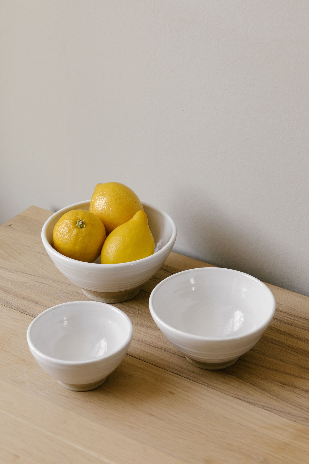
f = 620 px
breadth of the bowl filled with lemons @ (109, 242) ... 16 centimeters
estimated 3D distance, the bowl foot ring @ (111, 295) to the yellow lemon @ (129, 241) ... 8 centimeters
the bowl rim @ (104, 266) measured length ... 17 centimeters
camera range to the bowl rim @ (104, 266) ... 75 centimeters
